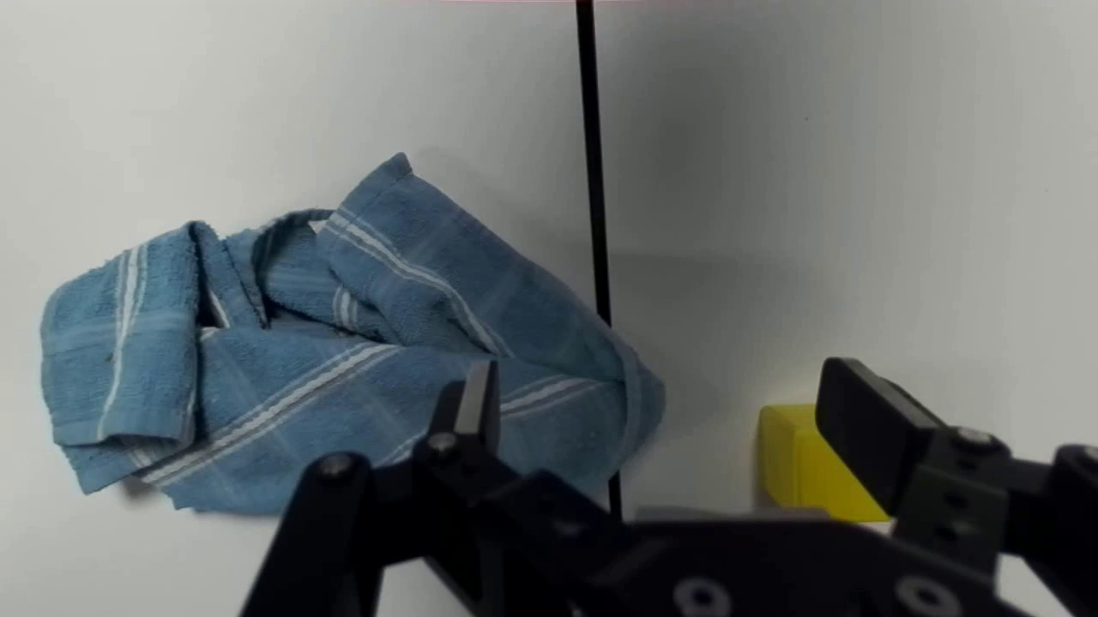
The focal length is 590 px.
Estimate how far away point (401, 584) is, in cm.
36.6
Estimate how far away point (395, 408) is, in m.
0.30
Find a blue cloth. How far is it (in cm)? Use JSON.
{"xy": [291, 402], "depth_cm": 30.2}
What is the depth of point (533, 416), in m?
0.29
